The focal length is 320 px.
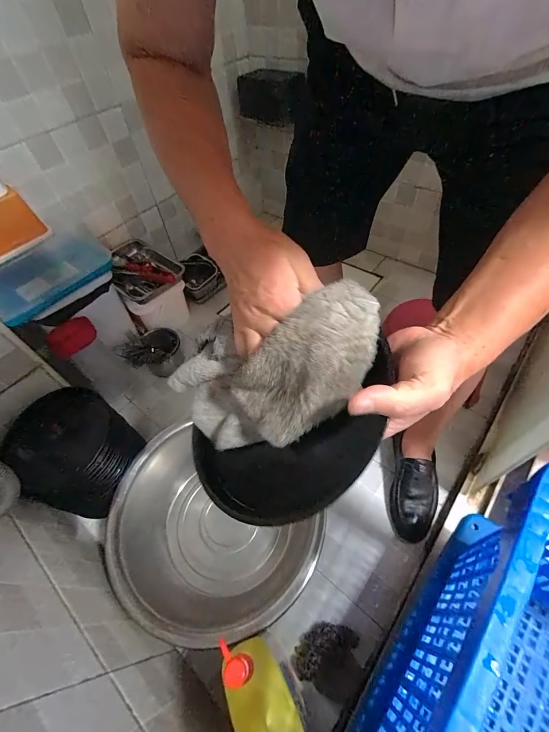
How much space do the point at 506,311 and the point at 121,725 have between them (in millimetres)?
604

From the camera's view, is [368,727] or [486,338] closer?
[486,338]

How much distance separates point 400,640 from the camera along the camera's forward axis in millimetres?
518

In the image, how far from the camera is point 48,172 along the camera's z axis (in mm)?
875

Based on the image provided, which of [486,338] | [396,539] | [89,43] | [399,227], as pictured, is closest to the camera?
[486,338]

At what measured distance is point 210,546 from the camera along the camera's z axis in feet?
2.536

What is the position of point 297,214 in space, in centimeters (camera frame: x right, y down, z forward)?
(4.4, -28.8, 61.2)

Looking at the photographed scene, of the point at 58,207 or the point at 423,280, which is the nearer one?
the point at 58,207

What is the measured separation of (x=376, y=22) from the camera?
19.9 centimetres

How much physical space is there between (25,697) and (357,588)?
590 millimetres

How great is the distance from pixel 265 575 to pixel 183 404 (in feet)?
1.890

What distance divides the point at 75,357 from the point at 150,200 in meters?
0.650

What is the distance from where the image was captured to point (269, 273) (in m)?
0.293

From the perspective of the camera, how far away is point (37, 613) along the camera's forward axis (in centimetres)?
42.8

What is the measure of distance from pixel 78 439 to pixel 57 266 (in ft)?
1.653

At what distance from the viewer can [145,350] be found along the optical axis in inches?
38.79

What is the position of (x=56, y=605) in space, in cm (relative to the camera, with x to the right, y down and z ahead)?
(-31.2, 34.2, 46.0)

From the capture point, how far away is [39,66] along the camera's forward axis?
768 mm

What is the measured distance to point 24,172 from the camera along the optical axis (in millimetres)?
830

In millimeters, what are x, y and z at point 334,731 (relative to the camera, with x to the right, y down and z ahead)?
(103, 632, 555)

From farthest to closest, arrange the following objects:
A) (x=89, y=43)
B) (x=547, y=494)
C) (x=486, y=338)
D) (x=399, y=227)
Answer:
1. (x=399, y=227)
2. (x=89, y=43)
3. (x=547, y=494)
4. (x=486, y=338)

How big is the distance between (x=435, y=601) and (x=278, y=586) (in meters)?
0.317

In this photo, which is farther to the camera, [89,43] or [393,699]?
[89,43]
